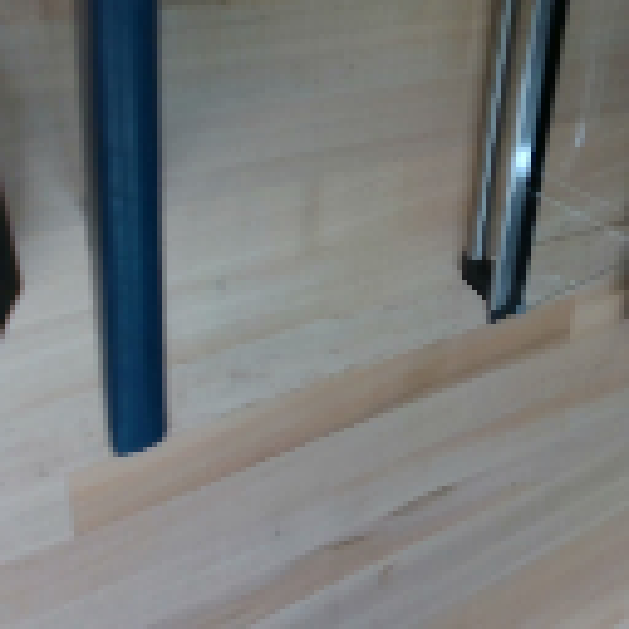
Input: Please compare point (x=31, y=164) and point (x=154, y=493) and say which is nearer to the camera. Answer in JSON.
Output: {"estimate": "point (x=31, y=164)"}
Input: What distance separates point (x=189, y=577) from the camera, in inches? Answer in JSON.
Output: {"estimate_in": 16.3}
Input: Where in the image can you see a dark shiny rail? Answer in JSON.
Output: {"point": [503, 159]}
